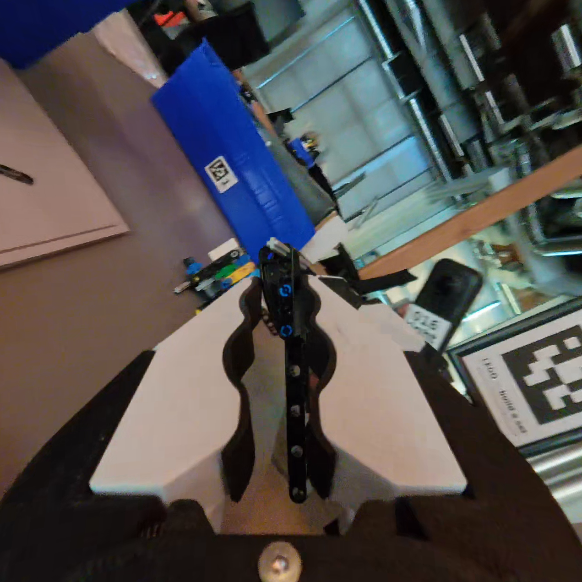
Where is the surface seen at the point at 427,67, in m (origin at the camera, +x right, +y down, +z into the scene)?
(1.711, -2.759, 4.845)

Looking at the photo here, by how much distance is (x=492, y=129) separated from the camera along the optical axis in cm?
431.2

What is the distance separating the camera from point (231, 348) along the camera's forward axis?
0.314ft

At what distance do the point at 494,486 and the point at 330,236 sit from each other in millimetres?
533

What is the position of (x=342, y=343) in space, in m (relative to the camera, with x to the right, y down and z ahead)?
(0.014, 0.015, 0.097)

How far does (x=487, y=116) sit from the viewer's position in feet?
14.031

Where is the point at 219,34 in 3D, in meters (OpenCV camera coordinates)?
(-0.411, -1.454, 2.222)

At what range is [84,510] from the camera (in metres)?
0.057

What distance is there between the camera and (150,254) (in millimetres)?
285

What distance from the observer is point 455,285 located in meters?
0.316

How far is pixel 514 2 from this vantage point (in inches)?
141.35

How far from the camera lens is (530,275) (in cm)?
432.4

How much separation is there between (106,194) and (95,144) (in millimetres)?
58

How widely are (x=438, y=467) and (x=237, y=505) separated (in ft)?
0.624

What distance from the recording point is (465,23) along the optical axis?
410.6cm
